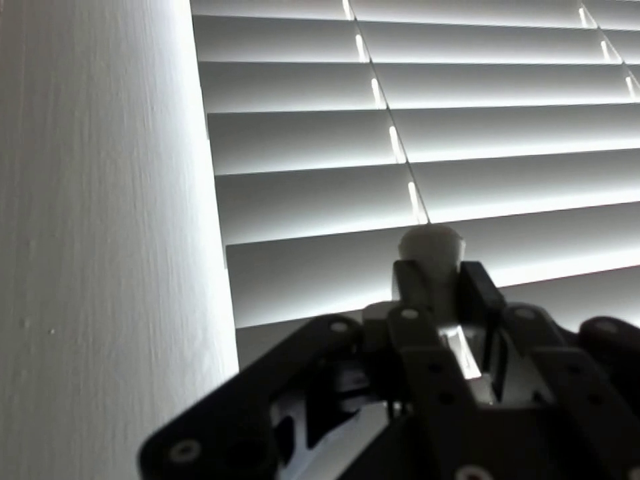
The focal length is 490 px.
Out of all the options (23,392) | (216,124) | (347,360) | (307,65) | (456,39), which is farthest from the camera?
(456,39)

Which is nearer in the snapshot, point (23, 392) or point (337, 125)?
point (23, 392)

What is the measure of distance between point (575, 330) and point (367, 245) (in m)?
0.122

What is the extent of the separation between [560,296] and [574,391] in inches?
7.81

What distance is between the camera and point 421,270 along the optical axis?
0.159 m

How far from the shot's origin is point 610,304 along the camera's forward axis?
270 mm

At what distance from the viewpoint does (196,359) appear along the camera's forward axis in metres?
0.257

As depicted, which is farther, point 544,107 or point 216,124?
point 544,107

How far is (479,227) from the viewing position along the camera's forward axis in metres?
0.280

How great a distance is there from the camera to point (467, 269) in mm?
157

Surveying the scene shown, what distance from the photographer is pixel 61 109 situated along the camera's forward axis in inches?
12.57

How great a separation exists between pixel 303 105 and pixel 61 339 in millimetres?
186

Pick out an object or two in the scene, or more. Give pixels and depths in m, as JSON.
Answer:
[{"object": "blind", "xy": [311, 141], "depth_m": 0.290}, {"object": "knob", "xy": [433, 243], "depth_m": 0.168}]

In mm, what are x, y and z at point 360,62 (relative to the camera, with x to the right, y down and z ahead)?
(28, -122, 336)

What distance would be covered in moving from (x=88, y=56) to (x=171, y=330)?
0.683ft

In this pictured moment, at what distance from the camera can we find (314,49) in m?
0.334

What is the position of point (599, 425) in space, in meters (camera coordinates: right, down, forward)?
(0.046, 0.030, 0.077)

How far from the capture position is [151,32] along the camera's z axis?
1.203 ft
